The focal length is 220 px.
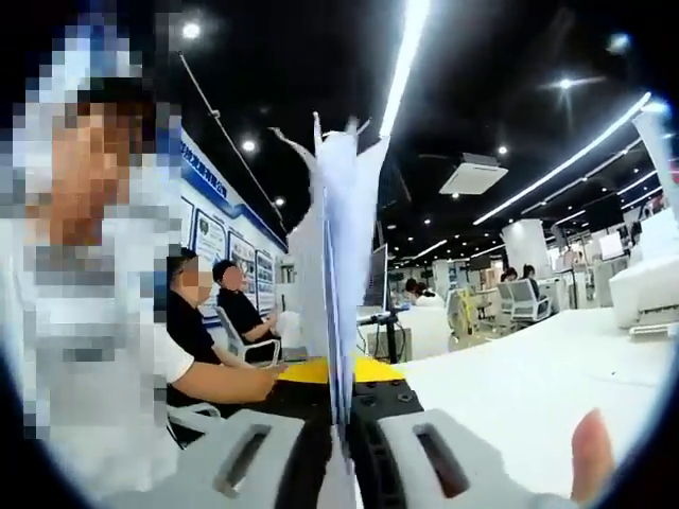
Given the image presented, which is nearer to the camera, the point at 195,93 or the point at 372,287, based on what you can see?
the point at 372,287

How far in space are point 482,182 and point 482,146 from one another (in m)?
0.614

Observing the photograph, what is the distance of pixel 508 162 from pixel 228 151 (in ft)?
13.846

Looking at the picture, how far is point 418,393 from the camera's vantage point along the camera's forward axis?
362 millimetres

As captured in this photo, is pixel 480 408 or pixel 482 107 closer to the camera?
pixel 480 408

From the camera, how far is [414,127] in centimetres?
228.5

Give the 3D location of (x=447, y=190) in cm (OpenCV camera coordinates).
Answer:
(171.9, -107.5, 318.6)

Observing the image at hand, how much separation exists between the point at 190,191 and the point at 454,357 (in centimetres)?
234.9

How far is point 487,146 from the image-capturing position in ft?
7.980

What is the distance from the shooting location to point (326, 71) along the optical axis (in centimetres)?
152.6

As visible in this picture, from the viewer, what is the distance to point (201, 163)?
1.912m

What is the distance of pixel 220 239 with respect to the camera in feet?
7.686

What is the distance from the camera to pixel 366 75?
158.7 centimetres

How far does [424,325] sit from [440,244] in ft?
10.560

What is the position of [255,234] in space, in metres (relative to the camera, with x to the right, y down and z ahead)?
(-1.423, -0.370, 3.524)

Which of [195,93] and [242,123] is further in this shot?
[242,123]

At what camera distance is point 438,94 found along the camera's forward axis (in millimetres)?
1736
